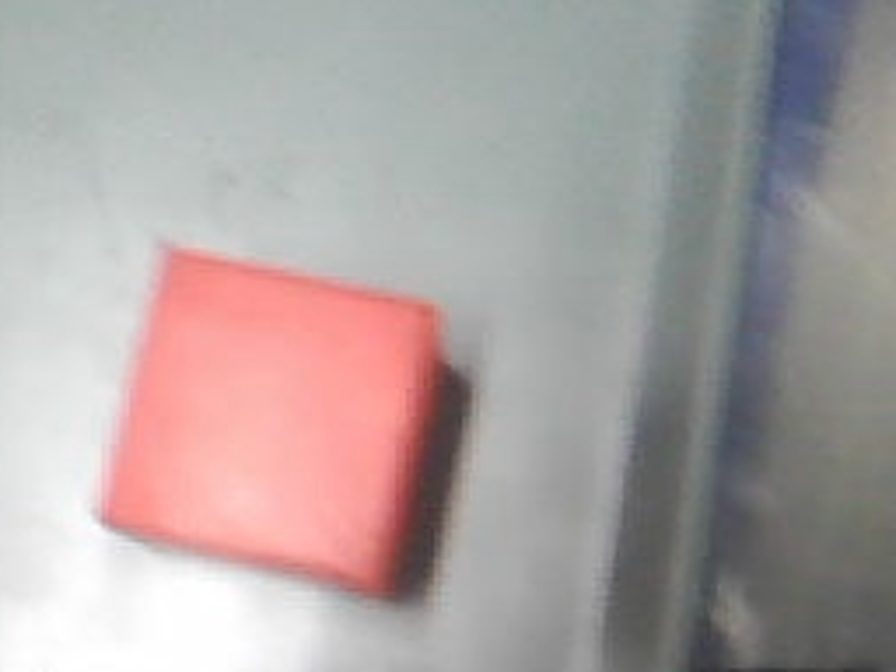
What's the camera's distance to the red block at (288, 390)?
8.1 inches or so.

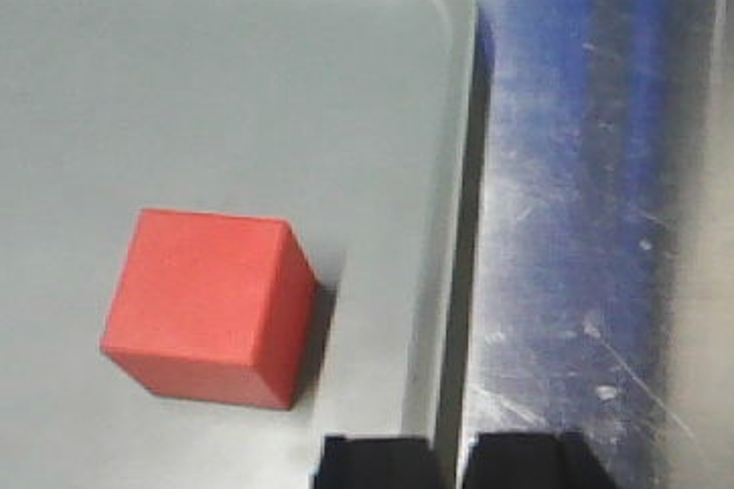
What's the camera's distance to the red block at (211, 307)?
8.7 inches or so.

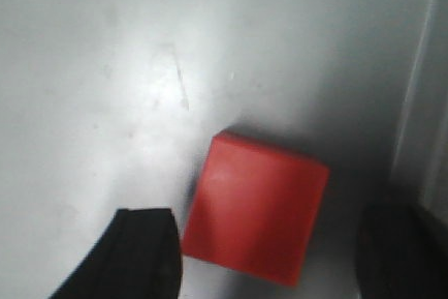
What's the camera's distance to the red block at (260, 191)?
5.8 inches or so.

